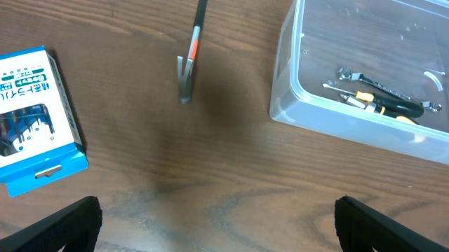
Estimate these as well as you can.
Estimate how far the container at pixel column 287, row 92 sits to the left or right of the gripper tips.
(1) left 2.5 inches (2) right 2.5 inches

2

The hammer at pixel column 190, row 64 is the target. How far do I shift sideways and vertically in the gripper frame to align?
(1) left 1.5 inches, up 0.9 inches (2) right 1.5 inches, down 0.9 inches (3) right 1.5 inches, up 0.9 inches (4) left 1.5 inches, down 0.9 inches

1

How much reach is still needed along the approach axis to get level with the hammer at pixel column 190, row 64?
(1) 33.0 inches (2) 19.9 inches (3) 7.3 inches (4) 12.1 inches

3

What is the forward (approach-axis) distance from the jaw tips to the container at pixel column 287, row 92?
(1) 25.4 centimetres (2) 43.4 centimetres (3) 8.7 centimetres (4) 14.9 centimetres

4

